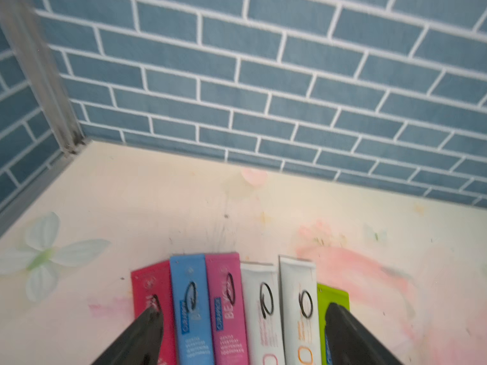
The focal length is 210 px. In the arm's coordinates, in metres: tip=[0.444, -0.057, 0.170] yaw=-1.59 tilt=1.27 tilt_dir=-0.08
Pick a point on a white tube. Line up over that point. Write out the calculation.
White tube: at (298, 271)
Going straight down, the gripper lands at: (216, 360)
Offset right in the picture ≈ 0.101 m
Offset up in the picture ≈ 0.092 m
Picture right, in the arm's axes = (cos(yaw), sin(yaw)) = (cos(-1.59), sin(-1.59)) = (-0.019, -1.000)
Picture up, in the arm's axes = (-sin(yaw), cos(yaw)) = (1.000, -0.019)
Move = offset right × picture right + offset up × picture up = 0.101 × (-0.019, -1.000) + 0.092 × (1.000, -0.019) = (0.090, -0.103) m
Target = tip + move = (0.444, -0.057) + (0.090, -0.103) = (0.534, -0.160) m
Length of the move = √(0.090² + (-0.103)²) = 0.137 m
Lined up already (within 0.02 m)? 0.137 ≥ 0.02, so no
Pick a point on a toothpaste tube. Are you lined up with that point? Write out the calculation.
Toothpaste tube: at (228, 323)
Going straight down, the gripper lands at: (216, 360)
Offset right in the picture ≈ 0.008 m
Offset up in the picture ≈ 0.028 m
Picture right, in the arm's axes = (cos(yaw), sin(yaw)) = (cos(-1.59), sin(-1.59)) = (-0.019, -1.000)
Picture up, in the arm's axes = (-sin(yaw), cos(yaw)) = (1.000, -0.019)
Move = offset right × picture right + offset up × picture up = 0.008 × (-0.019, -1.000) + 0.028 × (1.000, -0.019) = (0.028, -0.009) m
Target = tip + move = (0.444, -0.057) + (0.028, -0.009) = (0.472, -0.066) m
Length of the move = √(0.028² + (-0.009)²) = 0.029 m
Lined up (within 0.02 m)? 0.029 ≥ 0.02, so no
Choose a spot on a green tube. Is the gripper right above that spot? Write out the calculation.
Green tube: at (330, 295)
Going straight down, the gripper lands at: (216, 360)
Offset right in the picture ≈ 0.139 m
Offset up in the picture ≈ 0.066 m
Picture right, in the arm's axes = (cos(yaw), sin(yaw)) = (cos(-1.59), sin(-1.59)) = (-0.019, -1.000)
Picture up, in the arm's axes = (-sin(yaw), cos(yaw)) = (1.000, -0.019)
Move = offset right × picture right + offset up × picture up = 0.139 × (-0.019, -1.000) + 0.066 × (1.000, -0.019) = (0.063, -0.140) m
Target = tip + move = (0.444, -0.057) + (0.063, -0.140) = (0.507, -0.197) m
Length of the move = √(0.063² + (-0.140)²) = 0.154 m
Lined up (within 0.02 m)? 0.154 ≥ 0.02, so no
